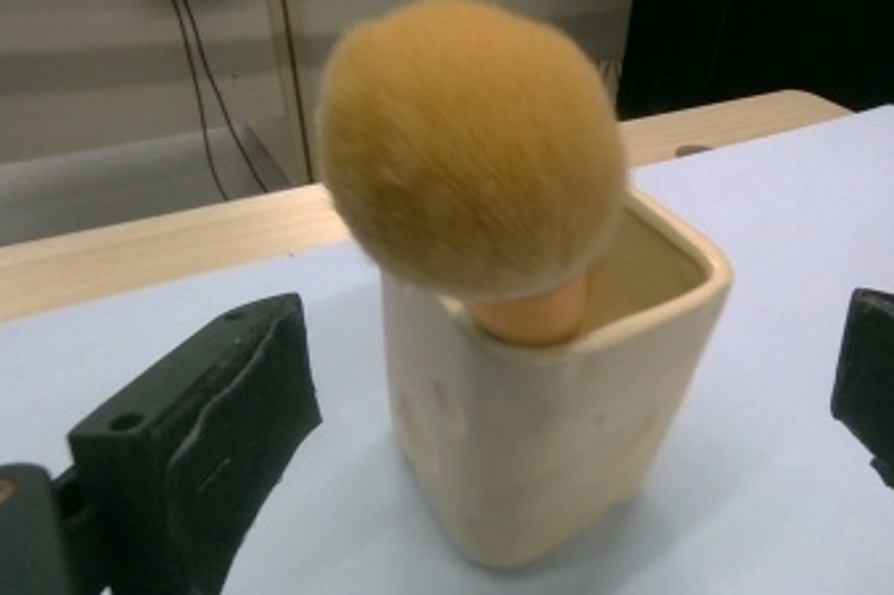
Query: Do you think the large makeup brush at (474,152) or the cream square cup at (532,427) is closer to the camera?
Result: large makeup brush
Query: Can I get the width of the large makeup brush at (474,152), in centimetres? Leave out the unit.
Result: 4.3
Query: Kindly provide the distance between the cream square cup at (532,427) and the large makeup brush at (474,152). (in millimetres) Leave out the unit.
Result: 88
